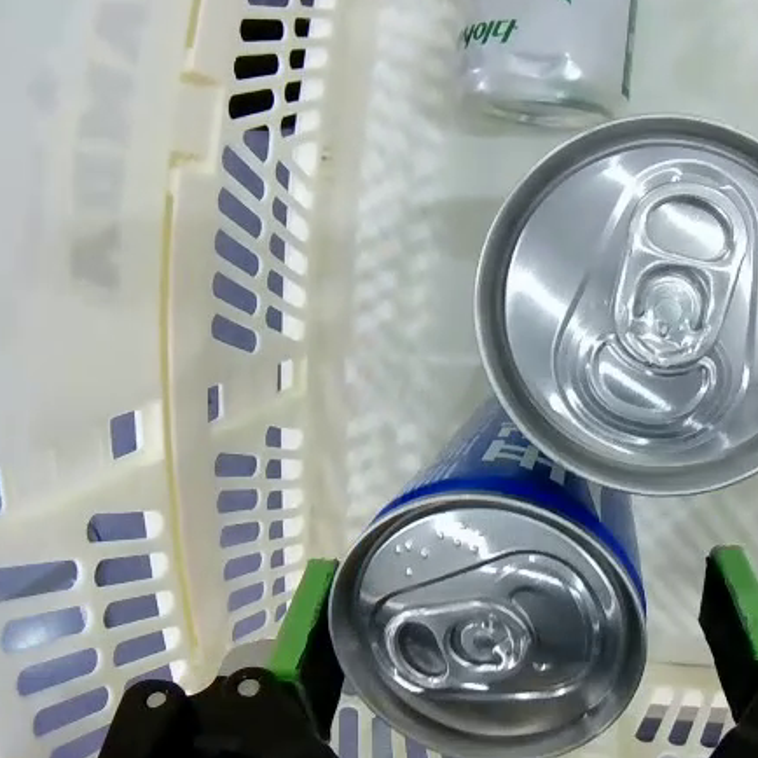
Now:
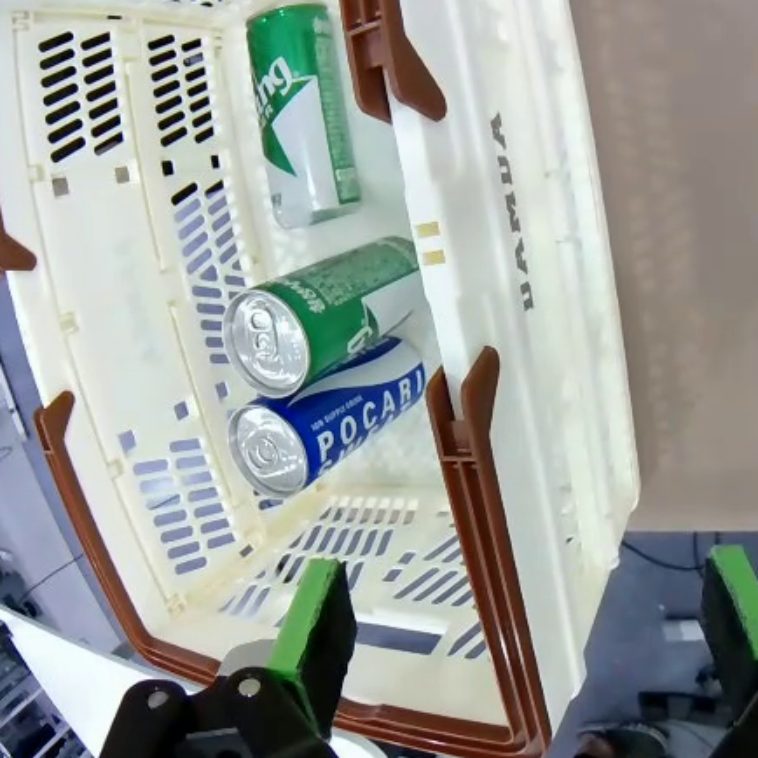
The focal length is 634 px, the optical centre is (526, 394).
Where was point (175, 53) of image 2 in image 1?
out of view
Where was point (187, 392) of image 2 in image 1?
[150, 395]
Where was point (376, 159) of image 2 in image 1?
[649, 58]
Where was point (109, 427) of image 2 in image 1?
out of view
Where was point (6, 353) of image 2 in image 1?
out of view
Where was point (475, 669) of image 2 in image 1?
out of view
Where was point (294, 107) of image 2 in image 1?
out of view
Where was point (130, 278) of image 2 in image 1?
[119, 40]
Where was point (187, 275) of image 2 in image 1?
[224, 116]
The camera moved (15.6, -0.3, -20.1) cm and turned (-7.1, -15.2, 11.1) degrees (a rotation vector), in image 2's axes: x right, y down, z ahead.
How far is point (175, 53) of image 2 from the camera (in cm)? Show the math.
Same point in image 1: out of view, so can't triangulate
Depth ≈ 32.4 cm
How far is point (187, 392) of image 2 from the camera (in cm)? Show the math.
Same point in image 1: (150, 395)
Lens distortion: too large to triangulate
Depth ≈ 34.9 cm
